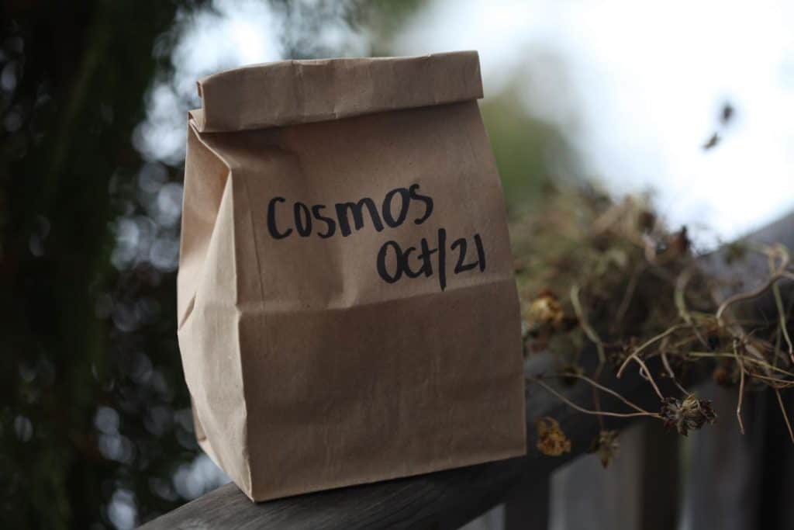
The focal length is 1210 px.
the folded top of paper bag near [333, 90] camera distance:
0.557 m
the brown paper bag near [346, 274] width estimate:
0.156 m
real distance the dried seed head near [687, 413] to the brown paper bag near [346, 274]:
0.168 m
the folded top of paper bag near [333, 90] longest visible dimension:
0.133 m
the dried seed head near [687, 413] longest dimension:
0.025 m
